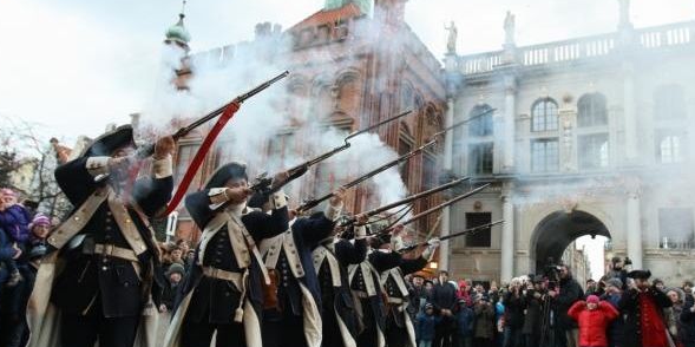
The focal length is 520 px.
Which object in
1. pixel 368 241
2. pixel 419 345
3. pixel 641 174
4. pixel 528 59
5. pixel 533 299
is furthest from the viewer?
pixel 528 59

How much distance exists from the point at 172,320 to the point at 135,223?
0.82m

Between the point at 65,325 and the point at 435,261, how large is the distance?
22.0 meters

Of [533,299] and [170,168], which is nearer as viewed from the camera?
[170,168]

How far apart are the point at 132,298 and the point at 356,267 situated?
324cm

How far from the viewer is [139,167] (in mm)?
4274

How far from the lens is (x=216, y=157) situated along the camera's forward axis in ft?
83.4

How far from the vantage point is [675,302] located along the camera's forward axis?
10.8 m

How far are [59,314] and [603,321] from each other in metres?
9.03

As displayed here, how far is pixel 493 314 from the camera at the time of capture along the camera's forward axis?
566 inches

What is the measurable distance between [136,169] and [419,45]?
21783 mm

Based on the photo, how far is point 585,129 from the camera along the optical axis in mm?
24176

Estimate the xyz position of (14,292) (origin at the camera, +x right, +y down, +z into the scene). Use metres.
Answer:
(-4.61, 1.65, 7.53)

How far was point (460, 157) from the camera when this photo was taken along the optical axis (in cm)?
2655

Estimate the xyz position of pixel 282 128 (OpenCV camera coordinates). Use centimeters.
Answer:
(-300, -213, 2474)

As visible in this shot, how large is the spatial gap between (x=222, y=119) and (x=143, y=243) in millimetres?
1611

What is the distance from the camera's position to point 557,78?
2516 centimetres

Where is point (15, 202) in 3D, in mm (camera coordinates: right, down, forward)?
(-4821, 425, 7924)

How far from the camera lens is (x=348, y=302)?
5.72 metres

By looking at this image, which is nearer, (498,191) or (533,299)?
(533,299)

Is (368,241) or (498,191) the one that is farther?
(498,191)

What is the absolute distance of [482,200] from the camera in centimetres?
2571

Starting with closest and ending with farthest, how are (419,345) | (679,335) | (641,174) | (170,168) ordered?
(170,168), (679,335), (419,345), (641,174)
